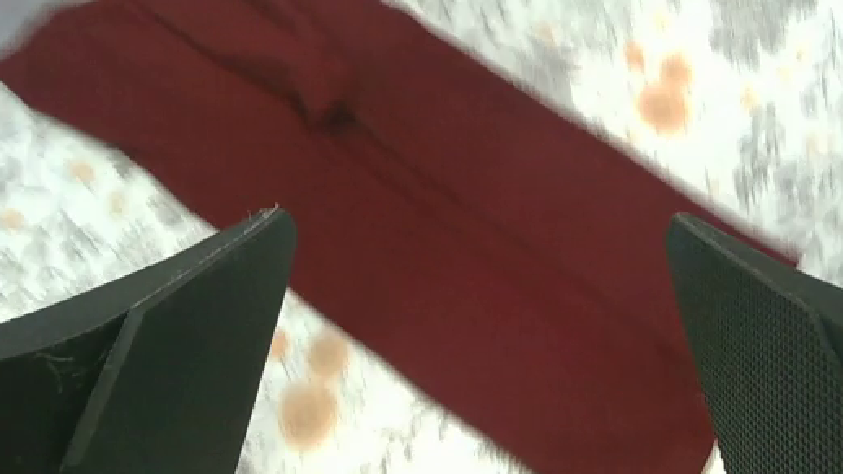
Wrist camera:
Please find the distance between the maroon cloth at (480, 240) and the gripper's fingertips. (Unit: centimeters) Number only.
33.9
